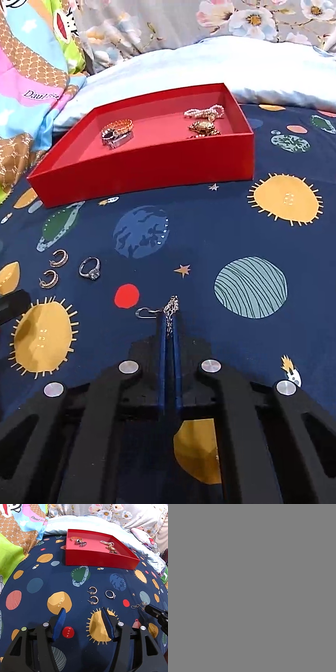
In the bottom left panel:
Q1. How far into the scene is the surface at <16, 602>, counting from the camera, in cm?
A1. 11.6 cm

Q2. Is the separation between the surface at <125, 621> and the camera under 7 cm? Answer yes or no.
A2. No

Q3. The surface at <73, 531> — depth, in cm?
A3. 30.6 cm

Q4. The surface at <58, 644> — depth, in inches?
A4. 3.7 in

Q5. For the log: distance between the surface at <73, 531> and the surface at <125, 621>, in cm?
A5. 39.6 cm

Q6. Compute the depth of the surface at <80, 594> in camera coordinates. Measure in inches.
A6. 6.1 in

